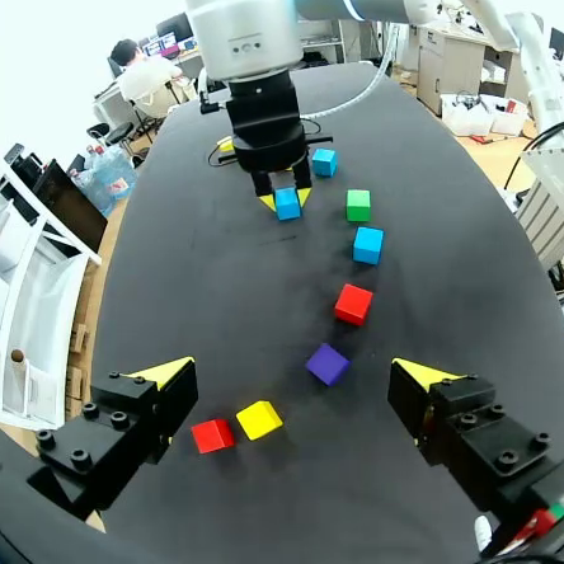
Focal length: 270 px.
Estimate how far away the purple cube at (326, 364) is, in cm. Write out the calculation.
True span ≈ 3.2 cm
Endpoints: (316, 378), (338, 351)
Span in the image = √((338 − 316)² + (378 − 351)²) = 35 px
Depth = focal length × true span ÷ span in the image = 270 × 3.2 ÷ 35 = 24.7 cm
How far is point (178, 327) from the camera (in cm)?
31.6
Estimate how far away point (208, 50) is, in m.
0.168
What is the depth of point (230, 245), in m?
0.367
